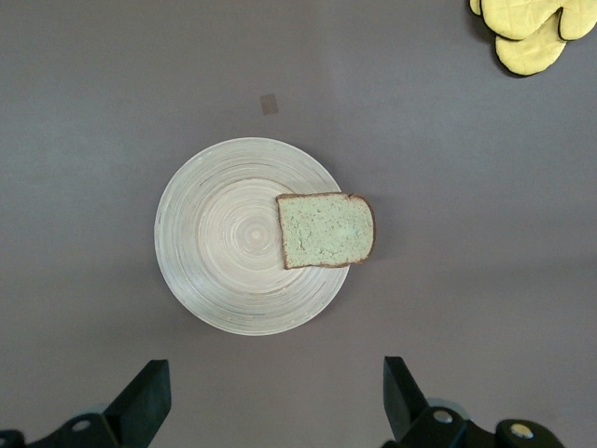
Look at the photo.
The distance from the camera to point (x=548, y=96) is 0.548 m.
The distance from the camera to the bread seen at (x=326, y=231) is 0.530 m.
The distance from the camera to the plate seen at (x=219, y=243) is 0.576 m.
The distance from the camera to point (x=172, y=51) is 0.545 m.
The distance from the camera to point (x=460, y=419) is 0.102 m.
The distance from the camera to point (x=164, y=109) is 0.558 m.
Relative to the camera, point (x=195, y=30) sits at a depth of 0.541 m.
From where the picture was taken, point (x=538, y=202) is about 0.571 m away.
